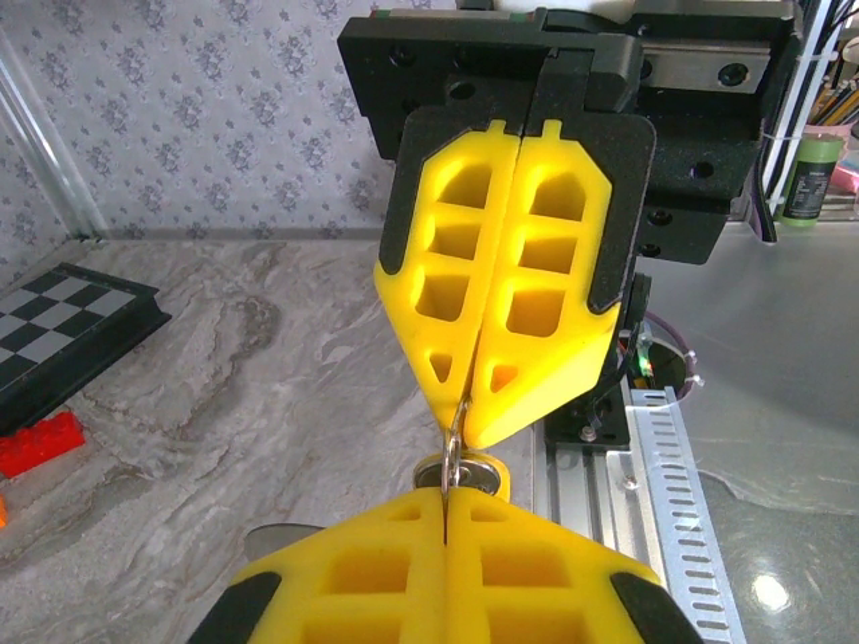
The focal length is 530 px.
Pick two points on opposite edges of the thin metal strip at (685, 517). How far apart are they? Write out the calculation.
Physical size ≈ 4.1 cm
Endpoints: (657, 526), (708, 511)
Size in the image = √((708 - 657)² + (526 - 511)²) = 53 px
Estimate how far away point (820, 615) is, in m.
0.332
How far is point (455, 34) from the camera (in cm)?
11.8
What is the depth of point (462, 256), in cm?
11.5
